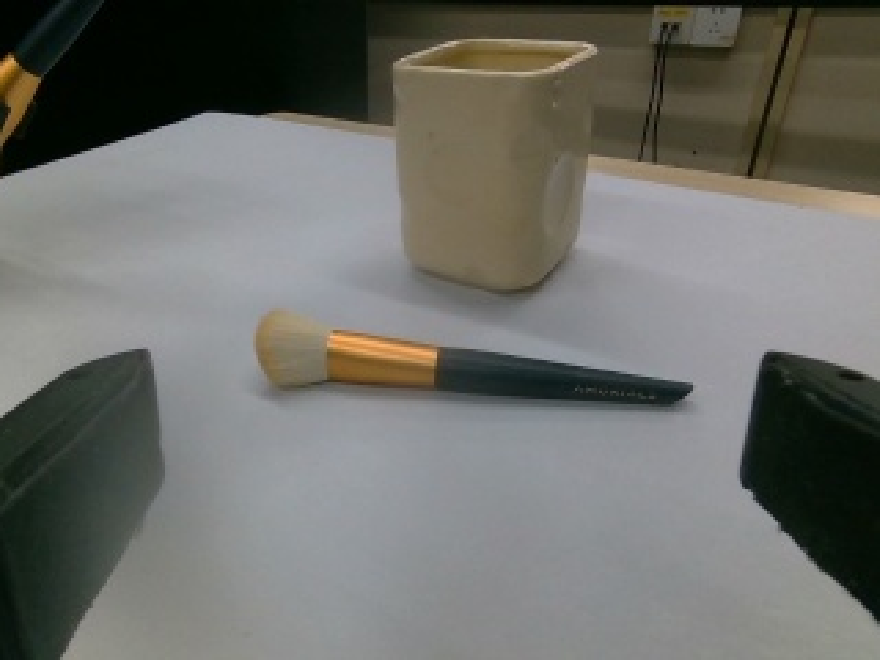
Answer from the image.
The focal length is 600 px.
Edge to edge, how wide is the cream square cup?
Around 0.093 metres across.
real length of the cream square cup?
Approximately 0.136 metres.
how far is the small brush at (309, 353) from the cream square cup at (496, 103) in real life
It's about 0.132 metres.
